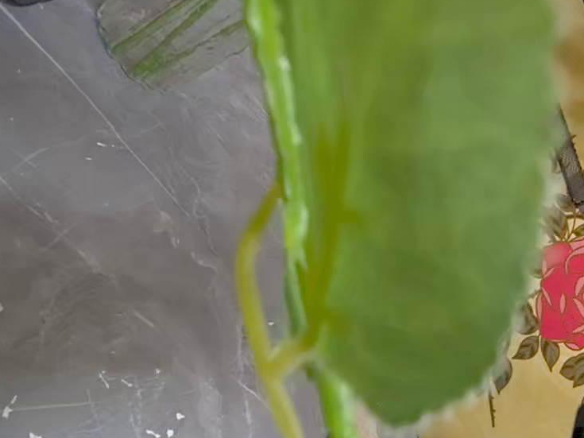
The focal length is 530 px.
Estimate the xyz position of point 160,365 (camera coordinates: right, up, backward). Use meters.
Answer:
(-0.083, -0.090, -0.363)

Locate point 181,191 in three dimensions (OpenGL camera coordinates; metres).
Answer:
(-0.082, 0.019, -0.443)

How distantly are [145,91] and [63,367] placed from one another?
0.221 m

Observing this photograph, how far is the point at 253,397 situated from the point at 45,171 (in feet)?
0.675

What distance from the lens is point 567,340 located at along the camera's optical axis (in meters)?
0.605

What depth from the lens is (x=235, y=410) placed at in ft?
1.310

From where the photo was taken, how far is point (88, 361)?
0.325 meters

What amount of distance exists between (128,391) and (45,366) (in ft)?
0.168

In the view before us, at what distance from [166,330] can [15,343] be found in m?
0.097

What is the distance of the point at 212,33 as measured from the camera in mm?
424

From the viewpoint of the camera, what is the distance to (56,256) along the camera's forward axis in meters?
0.337

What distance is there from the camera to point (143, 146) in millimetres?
428

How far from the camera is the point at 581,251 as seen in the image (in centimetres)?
60.8

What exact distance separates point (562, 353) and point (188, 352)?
46.9 centimetres

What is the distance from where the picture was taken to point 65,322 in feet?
1.063

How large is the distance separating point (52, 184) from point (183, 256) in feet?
0.333

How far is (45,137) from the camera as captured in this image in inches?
14.29

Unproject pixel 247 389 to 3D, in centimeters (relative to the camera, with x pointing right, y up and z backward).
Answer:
(-3.1, -12.4, -41.7)
